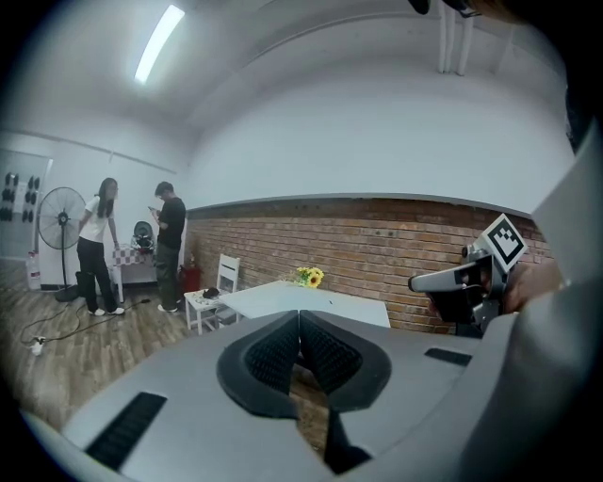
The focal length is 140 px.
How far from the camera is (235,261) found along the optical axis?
1373 millimetres

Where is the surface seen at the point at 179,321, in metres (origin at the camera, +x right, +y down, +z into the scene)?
(-1.421, 0.954, 1.249)

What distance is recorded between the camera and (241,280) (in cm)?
141.6

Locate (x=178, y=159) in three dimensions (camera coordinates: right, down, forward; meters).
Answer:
(-2.220, -1.508, 1.920)

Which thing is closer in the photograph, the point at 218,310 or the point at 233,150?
the point at 218,310

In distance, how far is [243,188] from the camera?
129.4 cm

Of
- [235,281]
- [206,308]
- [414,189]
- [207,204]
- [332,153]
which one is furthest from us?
[207,204]

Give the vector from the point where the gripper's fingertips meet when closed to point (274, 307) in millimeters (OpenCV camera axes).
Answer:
(-122, 253, 505)

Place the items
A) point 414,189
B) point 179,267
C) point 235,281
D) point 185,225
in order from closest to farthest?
point 414,189, point 235,281, point 179,267, point 185,225

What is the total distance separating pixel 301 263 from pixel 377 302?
2.028 ft

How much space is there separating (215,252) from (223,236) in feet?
0.90

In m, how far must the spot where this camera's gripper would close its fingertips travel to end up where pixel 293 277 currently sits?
0.90

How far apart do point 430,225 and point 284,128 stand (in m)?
1.43

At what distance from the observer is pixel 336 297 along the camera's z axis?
2.929ft

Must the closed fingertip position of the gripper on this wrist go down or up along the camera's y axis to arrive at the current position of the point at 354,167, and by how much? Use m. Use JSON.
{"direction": "up", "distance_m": 0.536}

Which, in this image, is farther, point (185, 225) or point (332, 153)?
point (185, 225)

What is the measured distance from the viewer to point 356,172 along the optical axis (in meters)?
0.82

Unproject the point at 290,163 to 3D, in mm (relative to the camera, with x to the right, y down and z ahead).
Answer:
(-70, -629, 1056)

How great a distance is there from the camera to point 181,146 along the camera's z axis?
1.88 metres

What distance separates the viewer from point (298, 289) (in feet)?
2.91

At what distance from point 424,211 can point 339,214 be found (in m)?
0.58

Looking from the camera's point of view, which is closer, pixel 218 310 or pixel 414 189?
pixel 414 189

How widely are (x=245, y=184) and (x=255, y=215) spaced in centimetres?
32.5

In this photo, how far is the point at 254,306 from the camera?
61.6 cm

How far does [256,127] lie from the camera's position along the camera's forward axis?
4.270 feet

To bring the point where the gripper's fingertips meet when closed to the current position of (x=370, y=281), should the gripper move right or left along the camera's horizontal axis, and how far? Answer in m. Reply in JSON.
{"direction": "right", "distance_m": 0.466}

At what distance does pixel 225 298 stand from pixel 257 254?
2.250 ft
